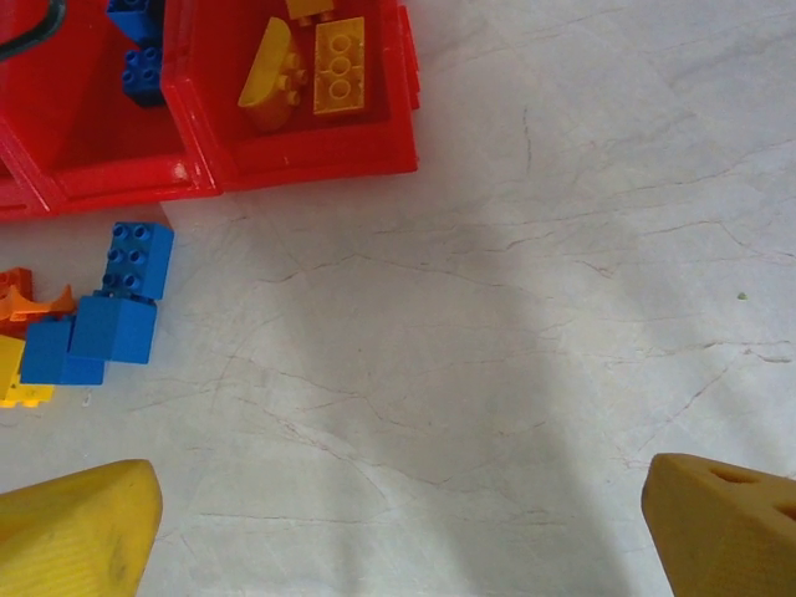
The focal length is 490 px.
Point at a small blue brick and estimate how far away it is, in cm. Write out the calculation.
Position in the image: (142, 65)
Edge pixels: (140, 52), (144, 106)
Apparent size = √((144 - 140)² + (106 - 52)²) = 54 px
Real size ≈ 3.6 cm
Depth = focal length × real size / apparent size = 490 × 3.6 / 54 = 32.7 cm
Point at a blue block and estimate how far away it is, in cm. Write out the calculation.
Position in the image: (47, 363)
Edge pixels: (62, 319), (62, 384)
Apparent size = 384 - 319 = 65 px
Real size ≈ 4.1 cm
Depth = focal length × real size / apparent size = 490 × 4.1 / 65 = 30.9 cm
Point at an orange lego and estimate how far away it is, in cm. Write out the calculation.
Position in the image: (269, 98)
Edge pixels: (258, 126), (293, 37)
Apparent size = √((293 - 258)² + (126 - 37)²) = 96 px
Real size ≈ 5.9 cm
Depth = focal length × real size / apparent size = 490 × 5.9 / 96 = 30.1 cm
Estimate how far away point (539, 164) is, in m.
0.289
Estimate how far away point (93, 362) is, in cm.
31.4
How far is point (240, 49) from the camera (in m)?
0.306
